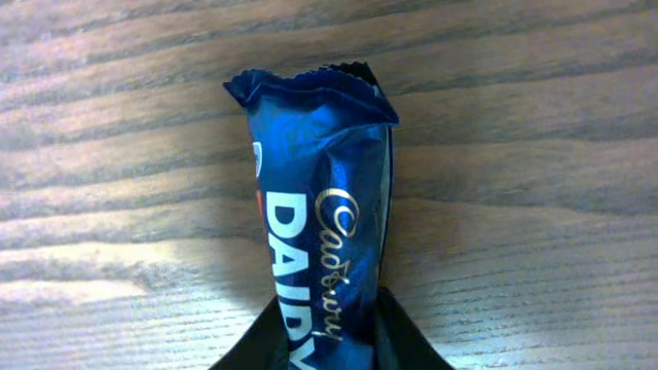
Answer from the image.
Query: Camera distance of pixel column 549, row 219? (in inches) Use a full sentence.
Result: The range from the camera to pixel column 549, row 219 is 3.5 inches.
Query: Ranking pixel column 308, row 76 and pixel column 145, row 231 by distance from the camera, which comes out farther? Use a full sentence.
Result: Of pixel column 308, row 76 and pixel column 145, row 231, the one with the larger depth is pixel column 145, row 231.
Query: checking depth order, pixel column 375, row 301 or pixel column 93, row 299 nearer the camera? Use a full sentence.
Result: Between pixel column 375, row 301 and pixel column 93, row 299, the one more in the foreground is pixel column 375, row 301.
Query: Pick the farther one: pixel column 342, row 273 or pixel column 63, row 172. Use a full sentence.
Result: Seen from the camera, of pixel column 342, row 273 and pixel column 63, row 172 the further one is pixel column 63, row 172.
Query: Find the real distance, not the image one, between pixel column 308, row 76 and pixel column 342, row 273. (in inches) Use a full sentence.
Result: distance from pixel column 308, row 76 to pixel column 342, row 273 is roughly 1.6 inches
